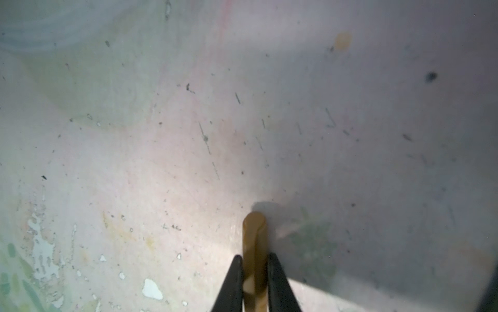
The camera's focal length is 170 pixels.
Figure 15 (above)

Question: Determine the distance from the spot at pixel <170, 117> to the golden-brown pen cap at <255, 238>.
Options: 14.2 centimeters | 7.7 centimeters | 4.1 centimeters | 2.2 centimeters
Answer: 7.7 centimeters

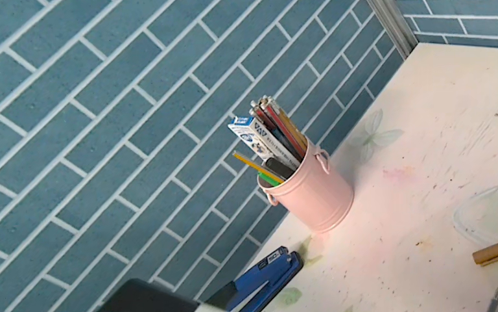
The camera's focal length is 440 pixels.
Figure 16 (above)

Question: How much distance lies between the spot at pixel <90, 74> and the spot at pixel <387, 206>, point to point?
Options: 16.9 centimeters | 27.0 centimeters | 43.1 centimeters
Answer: 43.1 centimeters

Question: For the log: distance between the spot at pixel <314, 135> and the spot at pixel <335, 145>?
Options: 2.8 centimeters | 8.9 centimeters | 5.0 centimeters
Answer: 5.0 centimeters

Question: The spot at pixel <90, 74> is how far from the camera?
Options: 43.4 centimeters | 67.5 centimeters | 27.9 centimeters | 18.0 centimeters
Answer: 67.5 centimeters

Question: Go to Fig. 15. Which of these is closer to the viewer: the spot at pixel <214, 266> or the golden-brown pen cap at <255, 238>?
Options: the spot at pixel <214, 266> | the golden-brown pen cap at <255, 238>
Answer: the golden-brown pen cap at <255, 238>

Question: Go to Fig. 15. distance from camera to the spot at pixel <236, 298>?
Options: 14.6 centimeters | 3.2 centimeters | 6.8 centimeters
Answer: 6.8 centimeters

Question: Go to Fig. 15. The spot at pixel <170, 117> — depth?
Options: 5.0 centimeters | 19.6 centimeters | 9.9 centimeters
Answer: 9.9 centimeters

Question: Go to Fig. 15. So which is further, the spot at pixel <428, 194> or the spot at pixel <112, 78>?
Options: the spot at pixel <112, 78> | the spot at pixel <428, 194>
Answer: the spot at pixel <112, 78>

